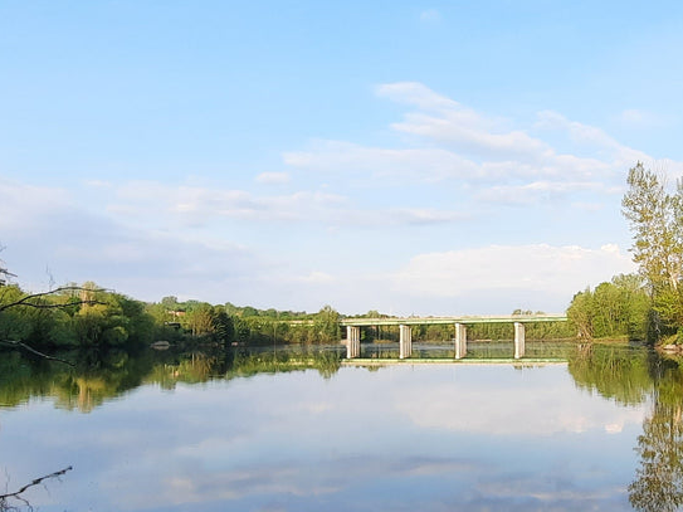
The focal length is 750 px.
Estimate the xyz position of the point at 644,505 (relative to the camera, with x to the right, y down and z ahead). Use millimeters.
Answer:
(4221, 3462, 9601)

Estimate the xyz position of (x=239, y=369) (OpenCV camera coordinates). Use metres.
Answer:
(-6.39, 8.18, 56.08)

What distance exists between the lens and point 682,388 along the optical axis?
90.2 ft

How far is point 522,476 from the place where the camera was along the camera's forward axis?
39.4ft

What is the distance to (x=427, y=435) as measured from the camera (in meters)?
17.5

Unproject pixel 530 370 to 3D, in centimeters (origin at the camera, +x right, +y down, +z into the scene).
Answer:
(1303, 778, 4872)

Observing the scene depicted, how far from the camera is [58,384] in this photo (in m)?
40.2

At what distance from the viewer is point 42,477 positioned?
13.5 m

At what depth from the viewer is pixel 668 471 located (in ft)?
38.5

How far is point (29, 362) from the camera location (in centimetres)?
7050

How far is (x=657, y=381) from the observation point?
31443mm

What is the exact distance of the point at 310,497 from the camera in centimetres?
1123
